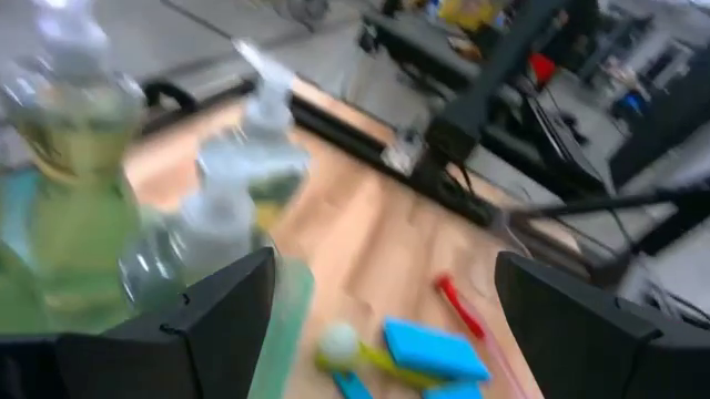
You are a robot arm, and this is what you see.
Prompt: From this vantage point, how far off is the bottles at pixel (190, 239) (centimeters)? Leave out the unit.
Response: 20.6

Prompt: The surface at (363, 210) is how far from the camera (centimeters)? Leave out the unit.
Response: 55.5

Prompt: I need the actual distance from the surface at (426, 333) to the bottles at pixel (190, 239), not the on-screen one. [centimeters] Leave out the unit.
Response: 28.4

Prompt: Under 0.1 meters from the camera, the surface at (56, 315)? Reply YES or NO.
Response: NO

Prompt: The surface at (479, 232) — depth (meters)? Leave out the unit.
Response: 0.644

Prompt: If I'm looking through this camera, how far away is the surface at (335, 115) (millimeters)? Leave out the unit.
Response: 709

